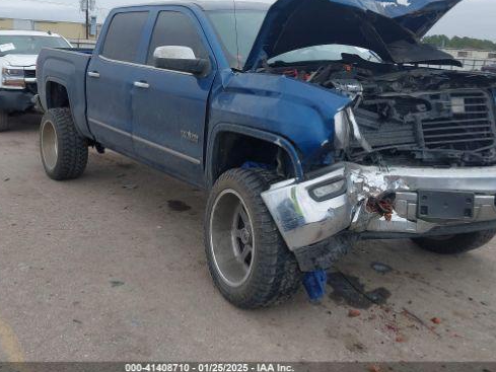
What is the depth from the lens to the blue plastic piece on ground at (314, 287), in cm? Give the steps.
Opposite edges: (315, 270), (315, 301)
True size across the view ≈ 19.3 cm
Apparent size = 301 - 270 = 31 px
Focal length ≈ 540 px
Distance from the camera = focal length × true size / apparent size = 540 × 19.3 / 31 = 336.2 cm
